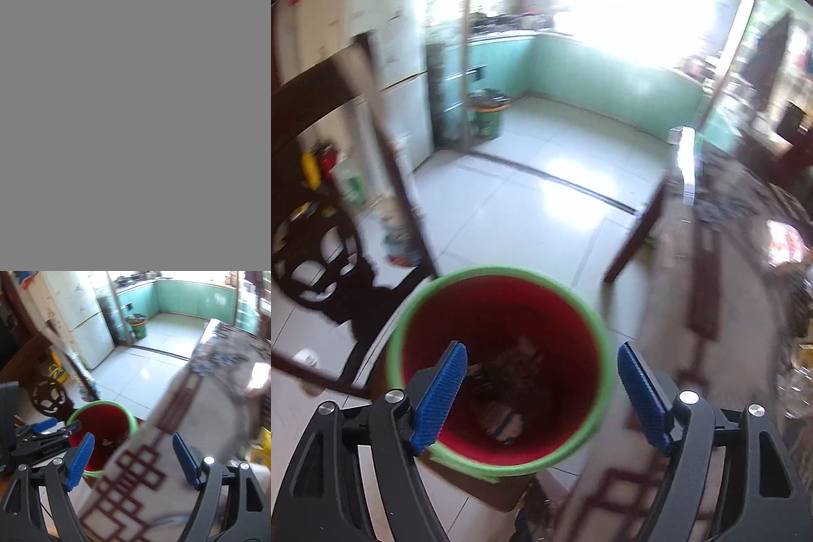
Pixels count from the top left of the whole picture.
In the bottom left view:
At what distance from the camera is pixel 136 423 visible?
0.364m

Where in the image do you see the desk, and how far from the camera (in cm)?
(210, 432), 23.3 cm

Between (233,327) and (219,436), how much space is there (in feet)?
1.750

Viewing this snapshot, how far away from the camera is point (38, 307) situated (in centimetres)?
95.1

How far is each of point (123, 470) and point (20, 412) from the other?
91.33 inches

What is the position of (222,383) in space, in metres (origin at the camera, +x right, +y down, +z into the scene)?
(0.222, -0.057, 0.283)

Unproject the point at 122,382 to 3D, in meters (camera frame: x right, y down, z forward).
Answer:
(-0.136, -0.249, 1.384)

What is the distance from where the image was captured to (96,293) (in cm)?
117.4

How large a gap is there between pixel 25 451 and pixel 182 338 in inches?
77.38

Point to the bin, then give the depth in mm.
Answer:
(102, 424), 512 mm

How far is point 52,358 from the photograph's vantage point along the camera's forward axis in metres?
1.670

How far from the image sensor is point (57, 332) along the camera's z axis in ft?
1.289

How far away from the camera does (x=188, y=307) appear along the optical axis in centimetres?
183.3

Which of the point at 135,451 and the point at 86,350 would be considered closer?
the point at 135,451

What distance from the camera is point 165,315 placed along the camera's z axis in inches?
84.00

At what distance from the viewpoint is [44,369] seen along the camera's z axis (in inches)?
74.71

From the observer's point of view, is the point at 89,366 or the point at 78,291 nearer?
the point at 78,291

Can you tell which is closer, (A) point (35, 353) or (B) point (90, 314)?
(A) point (35, 353)

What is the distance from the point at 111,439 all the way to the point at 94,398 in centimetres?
23.5
